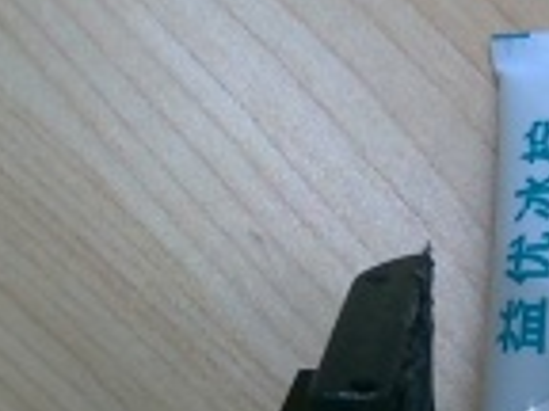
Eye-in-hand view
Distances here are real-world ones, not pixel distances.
Any idea how far the point at [127, 157] is from the point at [184, 199]?
12 millimeters
Are the camera and the point at [329, 405] less than 40 millimeters apart?
(A) Yes
(B) No
(B)
Tell me the distance between the camera and the point at [146, 268].
(A) 239 millimeters
(B) 141 millimeters
(B)
Tell me how far into the scene the point at [211, 287] sits, measured from the camera.
(A) 62 millimeters
(B) 139 millimeters
(C) 93 millimeters
(D) 209 millimeters
(B)
please estimate depth for the point at [291, 283]
(A) 138 millimeters
(B) 248 millimeters
(A)
i need the depth for the point at [192, 195]
(A) 144 millimeters
(B) 277 millimeters
(A)
Looking at this photo, what's the depth of the point at [127, 157]?
(A) 147 millimeters
(B) 93 millimeters
(A)
